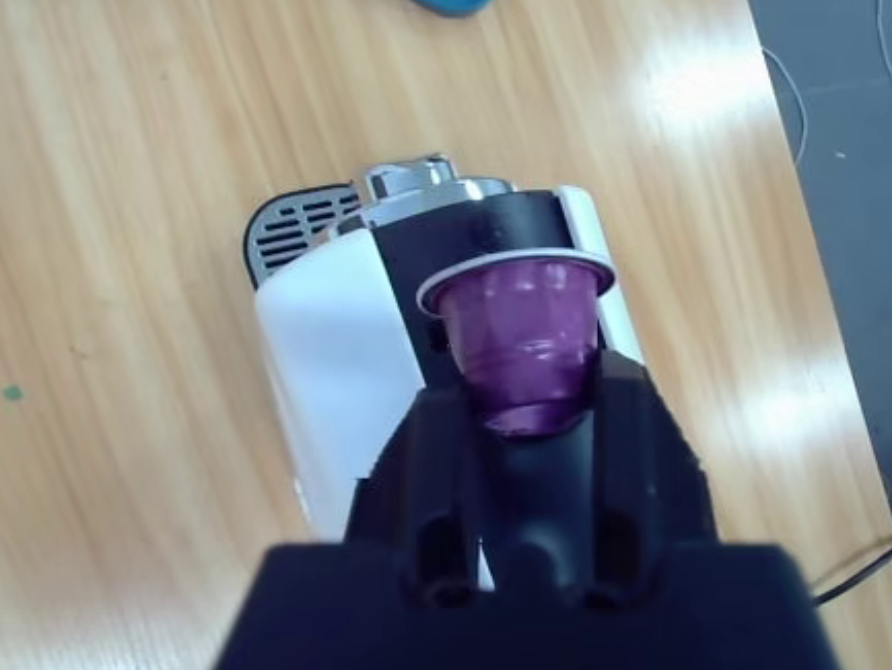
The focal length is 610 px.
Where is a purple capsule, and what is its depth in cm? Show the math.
Location: (516, 332)
Opposite edges: (518, 258), (518, 438)
Apparent span = 438 - 258 = 180 px
Physical span ≈ 3.2 cm
Depth = focal length × physical span / apparent span = 610 × 3.2 / 180 = 10.8 cm
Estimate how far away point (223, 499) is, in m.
0.314
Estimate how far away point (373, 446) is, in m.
0.144
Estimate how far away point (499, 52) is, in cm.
38.6
